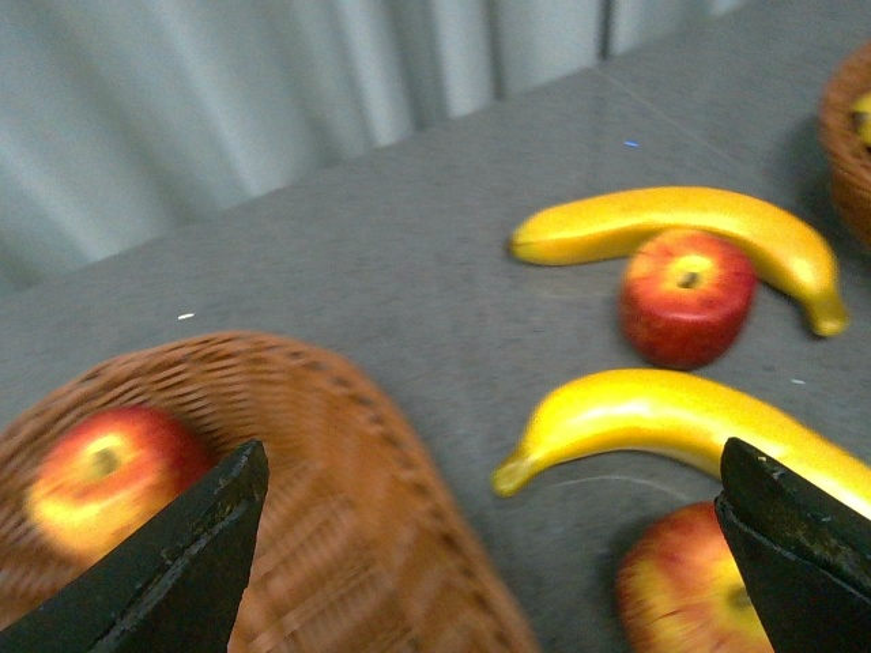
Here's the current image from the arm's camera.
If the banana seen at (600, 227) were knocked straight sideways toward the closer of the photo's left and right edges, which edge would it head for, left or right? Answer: right
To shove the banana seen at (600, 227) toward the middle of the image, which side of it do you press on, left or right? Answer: right
